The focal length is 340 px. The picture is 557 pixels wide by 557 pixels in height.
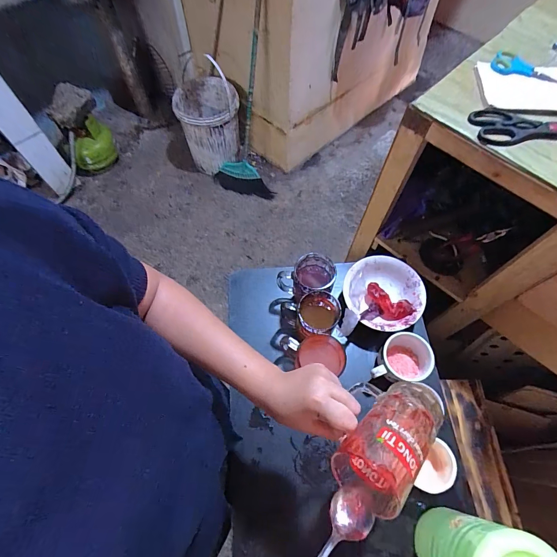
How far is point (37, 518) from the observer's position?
19.0 centimetres

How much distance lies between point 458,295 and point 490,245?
12.3cm

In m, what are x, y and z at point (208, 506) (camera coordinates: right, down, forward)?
(-0.081, 0.265, 0.388)

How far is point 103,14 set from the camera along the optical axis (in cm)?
141.3

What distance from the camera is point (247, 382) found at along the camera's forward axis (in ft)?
1.304

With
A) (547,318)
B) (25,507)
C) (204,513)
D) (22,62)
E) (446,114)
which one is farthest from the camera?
(22,62)

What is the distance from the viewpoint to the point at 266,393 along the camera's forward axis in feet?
1.287

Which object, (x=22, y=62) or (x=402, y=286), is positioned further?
(x=22, y=62)

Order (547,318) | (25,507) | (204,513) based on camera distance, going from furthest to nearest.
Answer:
1. (547,318)
2. (204,513)
3. (25,507)

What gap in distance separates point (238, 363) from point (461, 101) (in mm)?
545

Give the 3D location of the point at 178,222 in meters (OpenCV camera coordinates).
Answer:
(-0.477, -0.269, 1.600)

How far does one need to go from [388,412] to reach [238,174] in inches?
57.93

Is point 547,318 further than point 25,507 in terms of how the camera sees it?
Yes

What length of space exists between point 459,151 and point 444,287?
0.330 m

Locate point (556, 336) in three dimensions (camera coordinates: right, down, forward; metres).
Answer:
(0.520, 0.108, 0.626)

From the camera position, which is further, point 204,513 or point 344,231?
point 344,231

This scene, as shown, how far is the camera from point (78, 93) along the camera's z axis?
143.9 centimetres

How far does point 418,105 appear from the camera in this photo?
1.758 ft

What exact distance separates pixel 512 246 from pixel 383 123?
4.717 feet

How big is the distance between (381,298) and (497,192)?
12.19 inches

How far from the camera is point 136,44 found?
1.525 meters

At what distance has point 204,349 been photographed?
399 millimetres

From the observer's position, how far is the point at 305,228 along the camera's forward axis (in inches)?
62.11
